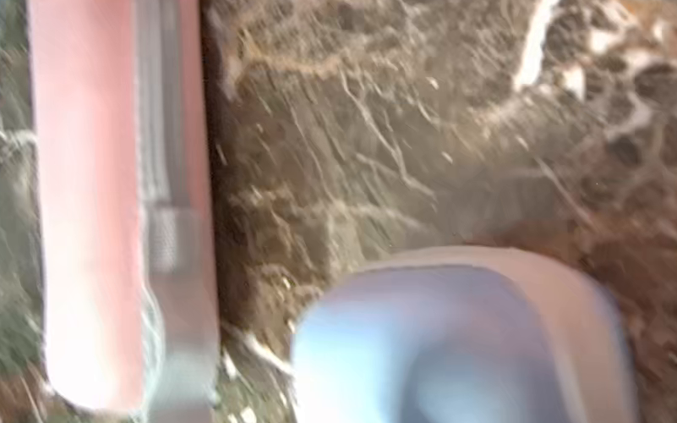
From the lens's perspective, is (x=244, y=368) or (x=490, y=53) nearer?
(x=490, y=53)

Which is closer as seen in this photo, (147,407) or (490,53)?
(490,53)

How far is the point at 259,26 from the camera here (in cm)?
21.9

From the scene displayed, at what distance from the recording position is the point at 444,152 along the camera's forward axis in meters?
0.158

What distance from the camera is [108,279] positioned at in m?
0.221

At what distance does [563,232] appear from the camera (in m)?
0.132

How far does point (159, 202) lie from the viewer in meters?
0.217

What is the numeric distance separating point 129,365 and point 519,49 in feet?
0.530

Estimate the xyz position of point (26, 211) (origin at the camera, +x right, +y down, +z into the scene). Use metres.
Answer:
(-0.184, -0.004, 0.420)

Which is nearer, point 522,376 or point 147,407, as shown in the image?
point 522,376

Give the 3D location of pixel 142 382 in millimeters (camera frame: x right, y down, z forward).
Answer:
(-60, 51, 217)

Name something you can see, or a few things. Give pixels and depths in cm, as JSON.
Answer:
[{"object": "shut pink sleeve", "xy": [91, 150], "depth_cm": 22.5}, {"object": "blue sleeve", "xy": [478, 396], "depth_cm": 10.1}]

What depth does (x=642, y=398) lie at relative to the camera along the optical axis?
0.121 m

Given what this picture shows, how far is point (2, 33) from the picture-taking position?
432 millimetres

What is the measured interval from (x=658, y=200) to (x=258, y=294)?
0.159 m

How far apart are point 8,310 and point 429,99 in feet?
1.283

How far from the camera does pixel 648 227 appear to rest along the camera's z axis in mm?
115

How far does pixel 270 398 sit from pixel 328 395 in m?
0.121
